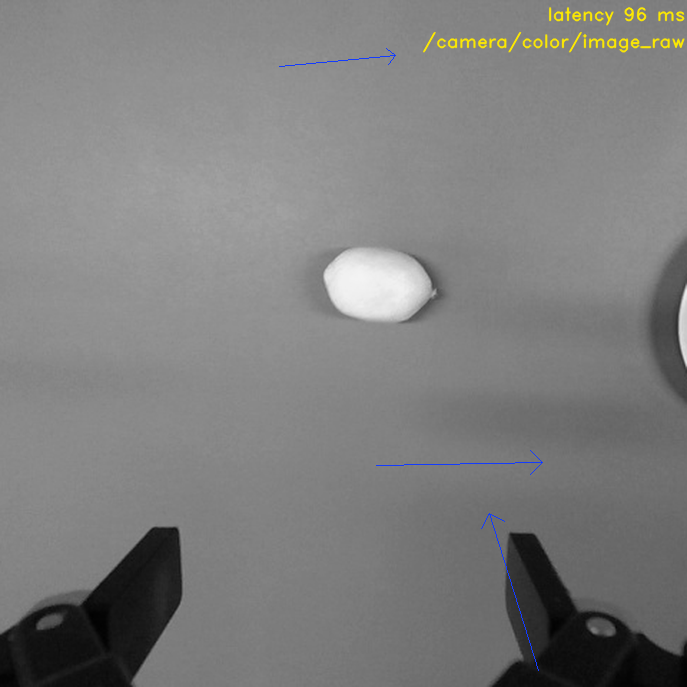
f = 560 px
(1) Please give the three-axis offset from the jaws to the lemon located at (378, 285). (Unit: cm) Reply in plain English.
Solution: Travel 0.9 cm to the right, 8.8 cm up and 28.4 cm forward.
